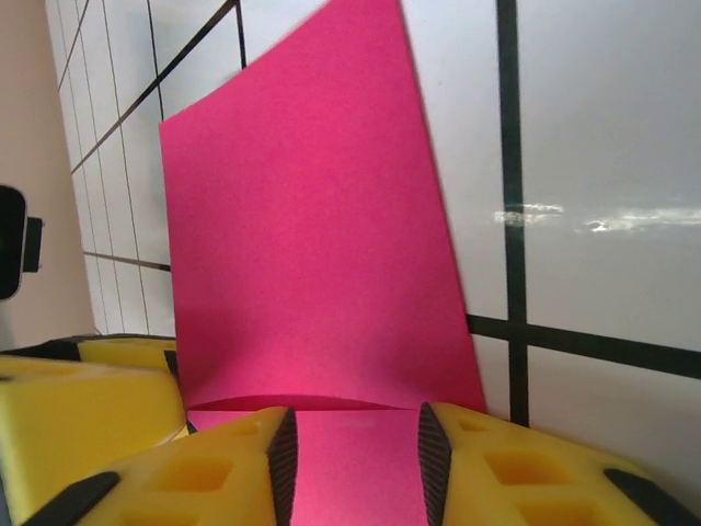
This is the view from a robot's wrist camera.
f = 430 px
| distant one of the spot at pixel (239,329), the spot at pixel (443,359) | The spot at pixel (239,329). |
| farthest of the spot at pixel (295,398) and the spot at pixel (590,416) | The spot at pixel (295,398). |
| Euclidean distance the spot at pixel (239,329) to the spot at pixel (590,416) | 106mm. |
